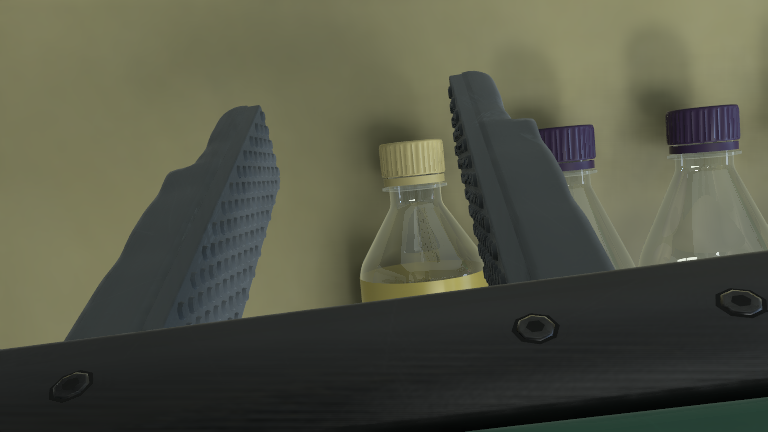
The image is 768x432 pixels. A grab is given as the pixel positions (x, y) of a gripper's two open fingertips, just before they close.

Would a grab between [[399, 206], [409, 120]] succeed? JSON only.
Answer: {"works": true}

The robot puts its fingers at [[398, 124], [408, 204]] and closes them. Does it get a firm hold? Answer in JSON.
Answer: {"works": true}

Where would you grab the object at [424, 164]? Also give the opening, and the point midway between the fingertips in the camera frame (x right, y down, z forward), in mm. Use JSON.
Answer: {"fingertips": [[410, 121], [414, 206]], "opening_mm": 43, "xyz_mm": [14, -26, 339]}

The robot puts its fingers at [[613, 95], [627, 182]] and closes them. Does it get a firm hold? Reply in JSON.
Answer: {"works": false, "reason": "misses"}

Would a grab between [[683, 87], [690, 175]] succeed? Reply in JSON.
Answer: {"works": true}

